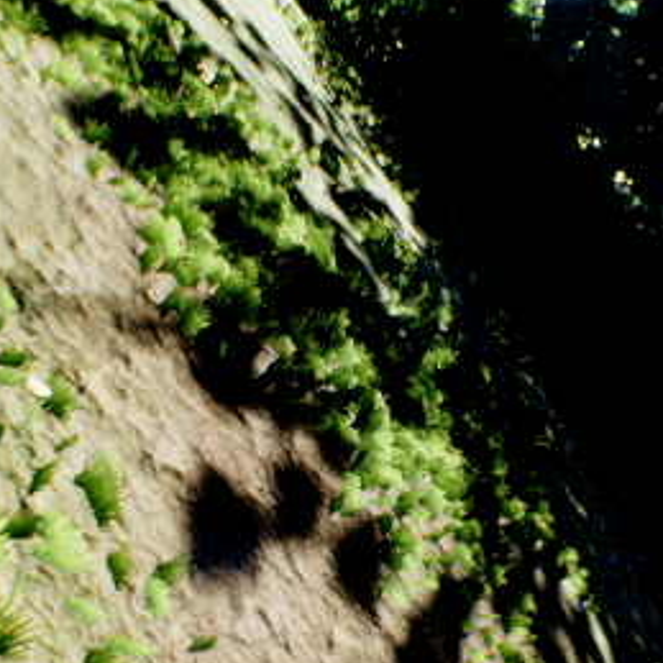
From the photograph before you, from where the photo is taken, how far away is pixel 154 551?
1.83m

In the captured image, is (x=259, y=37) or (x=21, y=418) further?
(x=259, y=37)

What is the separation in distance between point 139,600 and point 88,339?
761 mm

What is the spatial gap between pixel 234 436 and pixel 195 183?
1278 mm

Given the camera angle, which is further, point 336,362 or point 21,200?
point 336,362

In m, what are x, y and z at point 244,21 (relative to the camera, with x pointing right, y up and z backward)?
(-0.63, 2.21, -6.33)

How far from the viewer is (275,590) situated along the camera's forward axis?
2.18 meters

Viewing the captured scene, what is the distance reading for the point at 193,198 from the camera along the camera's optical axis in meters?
3.20

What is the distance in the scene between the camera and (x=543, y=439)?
6.87m

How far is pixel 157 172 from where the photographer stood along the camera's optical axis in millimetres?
3109

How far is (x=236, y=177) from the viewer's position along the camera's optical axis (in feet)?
12.2

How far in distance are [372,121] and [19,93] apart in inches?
295

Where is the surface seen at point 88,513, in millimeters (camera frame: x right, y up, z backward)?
(-516, -393, -1708)

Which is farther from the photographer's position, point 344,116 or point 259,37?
point 344,116

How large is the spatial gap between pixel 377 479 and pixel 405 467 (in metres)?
0.33

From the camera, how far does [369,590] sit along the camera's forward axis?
2.67m

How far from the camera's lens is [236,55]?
5512mm

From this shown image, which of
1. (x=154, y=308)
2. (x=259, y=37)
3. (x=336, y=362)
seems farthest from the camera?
(x=259, y=37)

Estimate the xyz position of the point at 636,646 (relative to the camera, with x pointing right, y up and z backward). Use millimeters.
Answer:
(1991, -2070, -5116)

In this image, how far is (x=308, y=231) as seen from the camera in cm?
420

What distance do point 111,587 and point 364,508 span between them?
1540mm

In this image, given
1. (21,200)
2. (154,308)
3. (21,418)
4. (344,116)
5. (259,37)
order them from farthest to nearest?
(344,116) → (259,37) → (154,308) → (21,200) → (21,418)

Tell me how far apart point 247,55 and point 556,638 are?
13.8 ft
